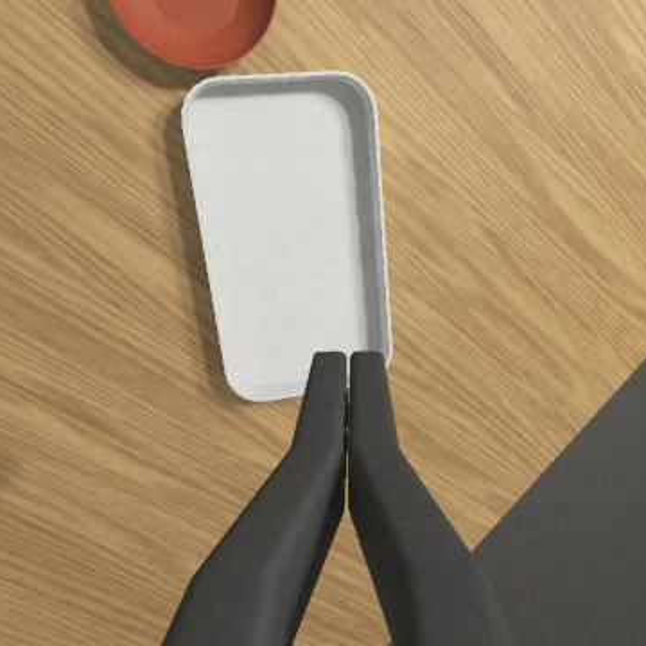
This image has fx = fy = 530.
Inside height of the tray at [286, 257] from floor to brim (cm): 2.5
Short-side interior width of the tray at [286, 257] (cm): 13.4
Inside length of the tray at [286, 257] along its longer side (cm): 24.1
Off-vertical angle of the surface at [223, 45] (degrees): 55
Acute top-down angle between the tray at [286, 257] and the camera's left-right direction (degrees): 84
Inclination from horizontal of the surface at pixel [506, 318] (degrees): 0
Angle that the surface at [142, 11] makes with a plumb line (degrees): 56
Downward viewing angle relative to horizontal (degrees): 71
